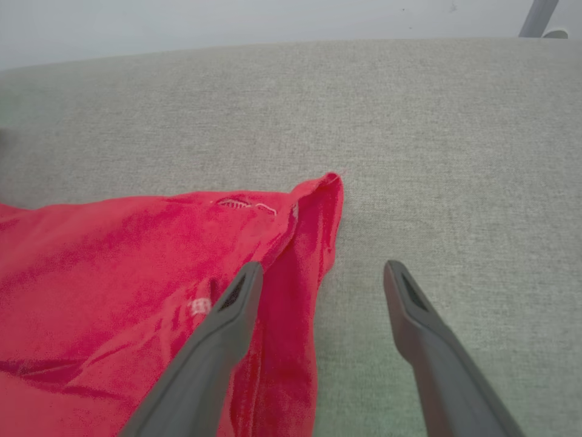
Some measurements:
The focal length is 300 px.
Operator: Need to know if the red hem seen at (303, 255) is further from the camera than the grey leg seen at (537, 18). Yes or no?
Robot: no
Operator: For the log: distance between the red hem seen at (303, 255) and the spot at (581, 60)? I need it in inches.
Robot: 11.6 in
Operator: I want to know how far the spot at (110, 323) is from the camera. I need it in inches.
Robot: 5.9 in
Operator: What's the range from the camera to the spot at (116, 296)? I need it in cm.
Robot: 15.8 cm
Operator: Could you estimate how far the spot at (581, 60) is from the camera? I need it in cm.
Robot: 22.7 cm
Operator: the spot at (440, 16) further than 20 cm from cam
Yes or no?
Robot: yes
